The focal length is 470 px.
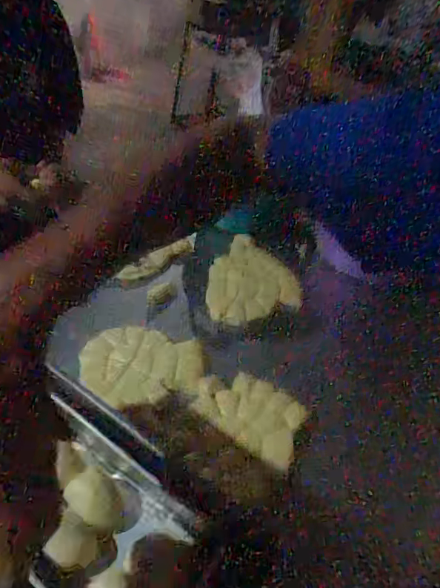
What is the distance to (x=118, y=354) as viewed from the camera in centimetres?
73.5

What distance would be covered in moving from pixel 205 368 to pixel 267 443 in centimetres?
15.2

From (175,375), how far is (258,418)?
14.1cm

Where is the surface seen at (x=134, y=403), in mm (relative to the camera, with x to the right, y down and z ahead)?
(-120, 154, 667)

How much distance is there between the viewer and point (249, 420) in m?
0.66

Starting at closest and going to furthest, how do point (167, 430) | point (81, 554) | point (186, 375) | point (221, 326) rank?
point (81, 554), point (167, 430), point (186, 375), point (221, 326)

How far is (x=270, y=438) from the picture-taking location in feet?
2.08

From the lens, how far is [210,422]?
652 mm

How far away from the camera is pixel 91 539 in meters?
0.34

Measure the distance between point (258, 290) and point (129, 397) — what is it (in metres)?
0.30

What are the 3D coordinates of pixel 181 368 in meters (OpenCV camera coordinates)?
(-0.058, 0.114, 0.721)

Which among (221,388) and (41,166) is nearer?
(41,166)

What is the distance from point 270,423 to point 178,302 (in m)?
0.27

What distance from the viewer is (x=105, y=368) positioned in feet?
2.34

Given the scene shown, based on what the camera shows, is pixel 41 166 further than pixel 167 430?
No

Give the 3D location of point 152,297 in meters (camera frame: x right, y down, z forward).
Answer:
(-0.115, 0.006, 0.809)

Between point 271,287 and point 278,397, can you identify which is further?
point 271,287

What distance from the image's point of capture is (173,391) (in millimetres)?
689

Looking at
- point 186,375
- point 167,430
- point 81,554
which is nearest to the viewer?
point 81,554

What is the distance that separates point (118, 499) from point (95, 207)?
0.24 m

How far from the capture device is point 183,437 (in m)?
0.63

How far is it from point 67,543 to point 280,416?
1.218ft

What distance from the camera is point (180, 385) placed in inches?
27.52
